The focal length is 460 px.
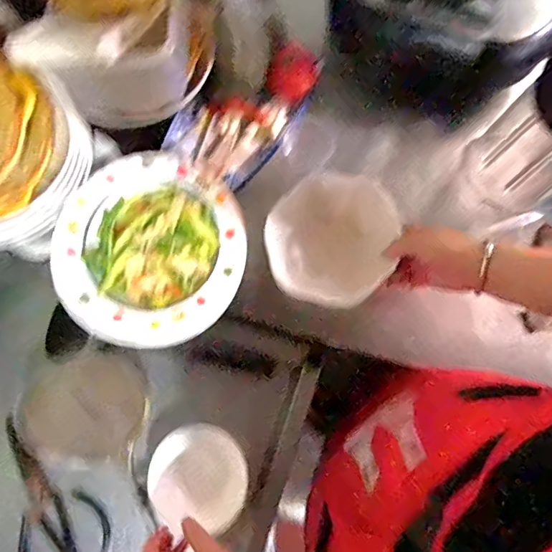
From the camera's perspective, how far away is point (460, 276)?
519 mm

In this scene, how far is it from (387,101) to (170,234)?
0.400 meters

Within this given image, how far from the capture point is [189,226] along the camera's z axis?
1.735ft

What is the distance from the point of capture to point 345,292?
0.572m

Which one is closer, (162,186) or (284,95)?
(162,186)

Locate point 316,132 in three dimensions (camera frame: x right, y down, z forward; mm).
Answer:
(56, -197, 639)

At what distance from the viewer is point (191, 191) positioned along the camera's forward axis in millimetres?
547

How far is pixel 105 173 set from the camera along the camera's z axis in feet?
1.777

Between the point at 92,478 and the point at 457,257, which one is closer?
the point at 457,257

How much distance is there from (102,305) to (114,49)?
0.276 m

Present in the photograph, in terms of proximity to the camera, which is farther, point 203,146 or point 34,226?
point 203,146

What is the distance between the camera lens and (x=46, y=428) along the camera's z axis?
59.8 centimetres

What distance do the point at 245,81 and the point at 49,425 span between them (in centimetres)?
52.7

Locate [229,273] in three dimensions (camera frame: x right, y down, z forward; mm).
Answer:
(-53, -3, 521)

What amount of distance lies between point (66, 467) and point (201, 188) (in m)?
0.401

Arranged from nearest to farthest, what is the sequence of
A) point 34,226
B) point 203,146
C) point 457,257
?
point 457,257
point 34,226
point 203,146

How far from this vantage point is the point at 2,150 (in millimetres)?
490

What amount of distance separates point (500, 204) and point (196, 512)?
22.44 inches

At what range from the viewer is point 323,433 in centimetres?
59.2

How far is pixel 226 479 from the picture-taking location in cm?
60.4

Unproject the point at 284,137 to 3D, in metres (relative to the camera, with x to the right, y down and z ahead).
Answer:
(0.012, -0.190, 0.633)

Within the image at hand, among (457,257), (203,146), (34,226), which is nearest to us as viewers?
(457,257)

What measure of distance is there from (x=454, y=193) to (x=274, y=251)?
0.283 metres
